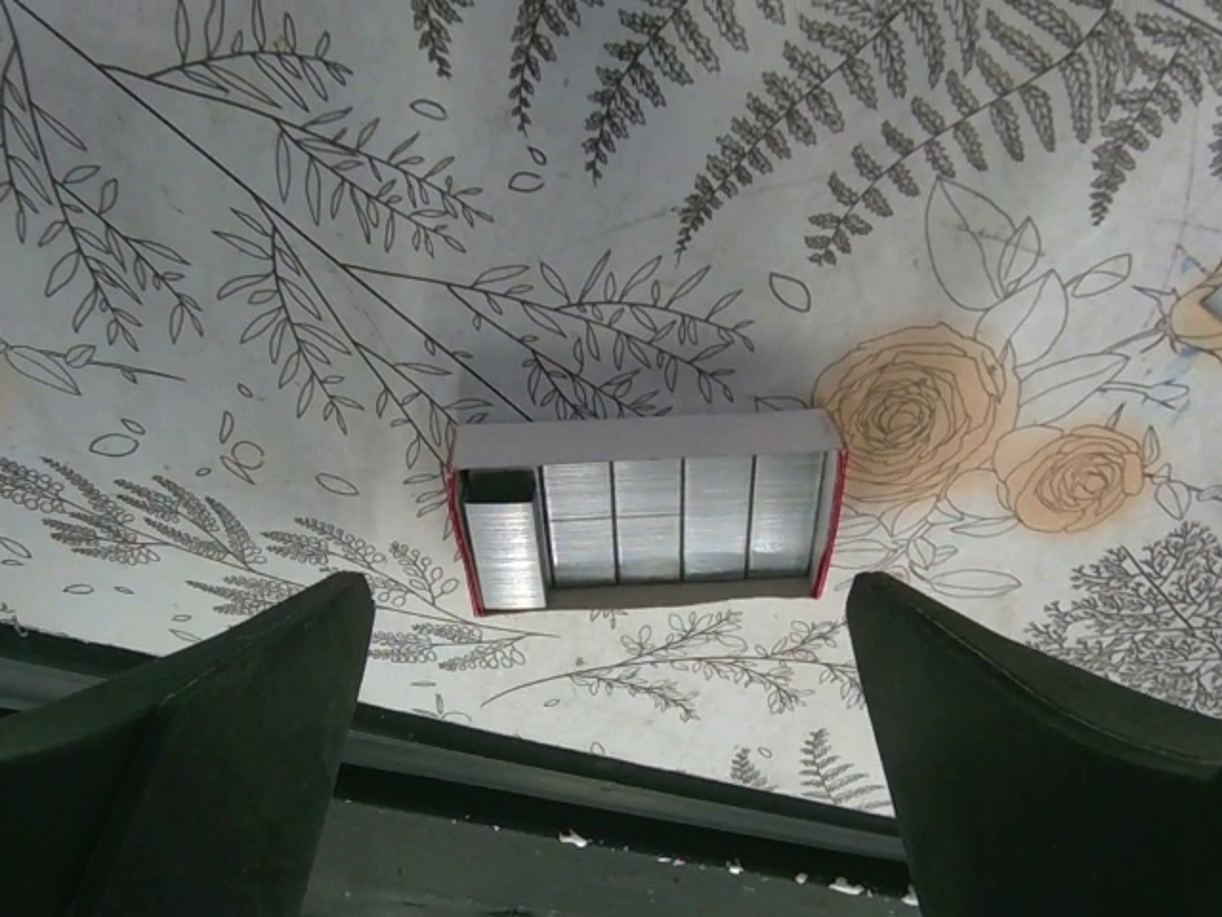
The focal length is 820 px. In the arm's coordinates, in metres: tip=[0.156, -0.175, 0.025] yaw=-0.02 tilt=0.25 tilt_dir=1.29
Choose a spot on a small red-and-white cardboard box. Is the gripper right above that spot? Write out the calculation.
Small red-and-white cardboard box: pixel (499, 447)
Going straight down, the gripper lands at: (610, 540)
Offset right in the image ≈ -0.019 m
Offset up in the image ≈ 0.021 m
Image right, in the arm's axes = (cos(yaw), sin(yaw)) = (cos(-0.02), sin(-0.02)) = (1.000, -0.020)
Image up, in the arm's axes = (-sin(yaw), cos(yaw)) = (0.020, 1.000)
Move = offset right · image right + offset up · image up = -0.019 · (1.000, -0.020) + 0.021 · (0.020, 1.000) = (-0.019, 0.021) m
New position = tip + move = (0.156, -0.175) + (-0.019, 0.021) = (0.137, -0.154) m
Length of the move = √((-0.019)² + 0.021²) = 0.028 m
Lined up (within 0.02 m)? 0.028 ≥ 0.02, so no
